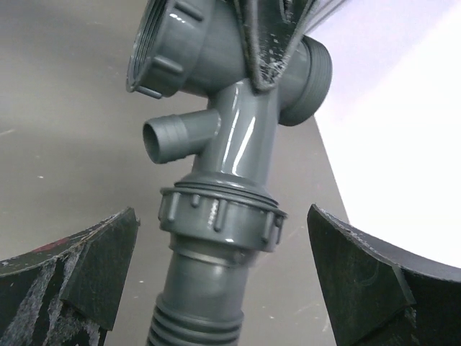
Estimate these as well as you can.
Suppose the image is mirrored top-to-bottom; is the ridged collar nut at 220,217 then positioned lower in it than the ribbed hose at 194,324?
=> yes
After a quarter turn clockwise of the image, which of the ribbed hose at 194,324 or the ridged collar nut at 220,217 lies closer to the right edge?
=> the ridged collar nut
